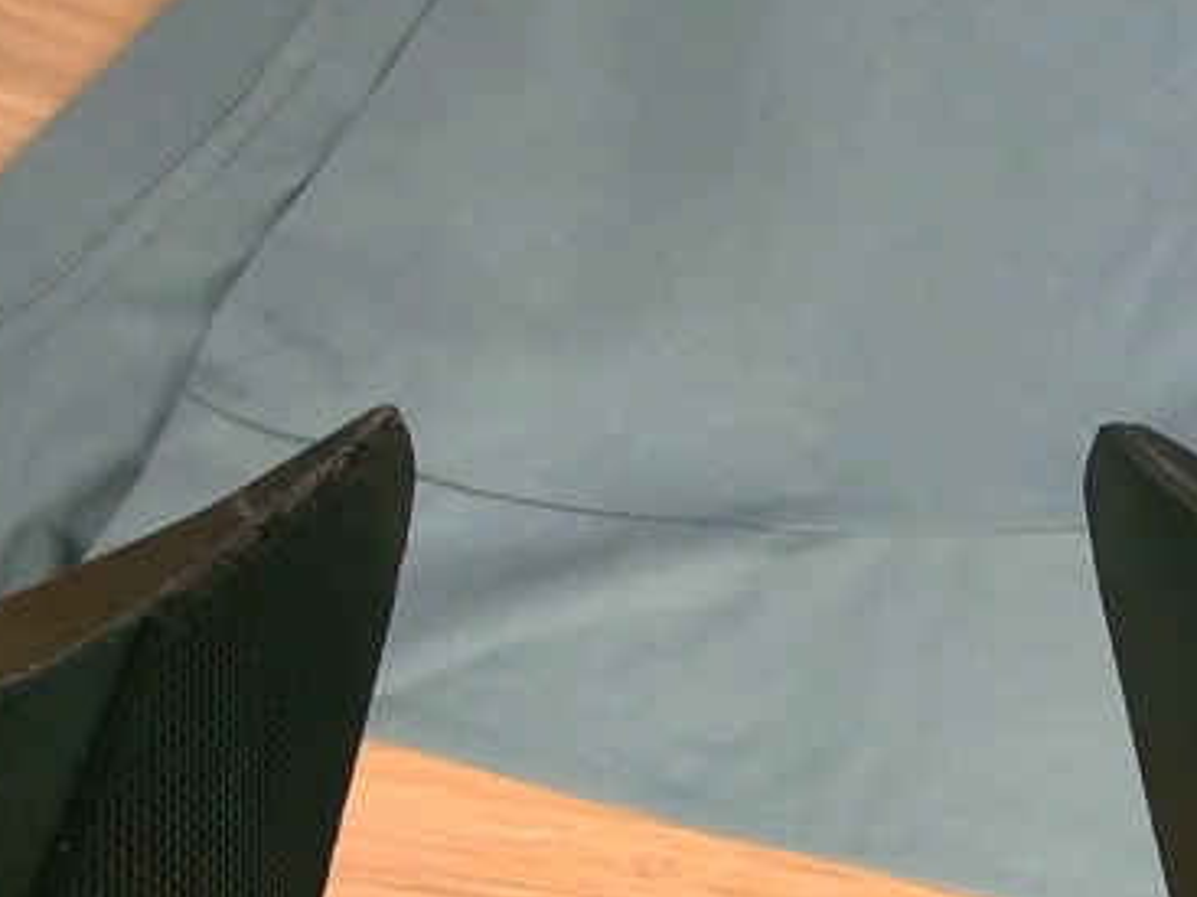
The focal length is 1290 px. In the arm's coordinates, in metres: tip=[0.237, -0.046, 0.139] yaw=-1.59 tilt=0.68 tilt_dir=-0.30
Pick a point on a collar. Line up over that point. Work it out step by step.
Collar: pixel (269, 47)
Where the gripper would land: (632, 236)
Error right in the picture ≈ -0.069 m
Error up in the picture ≈ 0.040 m
Picture right, in the arm's axes = (cos(yaw), sin(yaw)) = (cos(-1.59), sin(-1.59)) = (-0.019, -1.000)
Picture up, in the arm's axes = (-sin(yaw), cos(yaw)) = (1.000, -0.019)
Move = error right × picture right + error up × picture up = -0.069 × (-0.019, -1.000) + 0.040 × (1.000, -0.019) = (0.041, 0.068) m
Goal = tip + move = (0.237, -0.046) + (0.041, 0.068) = (0.278, 0.022) m
Length of the move = √(0.041² + 0.068²) = 0.079 m
Lined up before the move (within 0.02 m)? 0.079 ≥ 0.02, so no
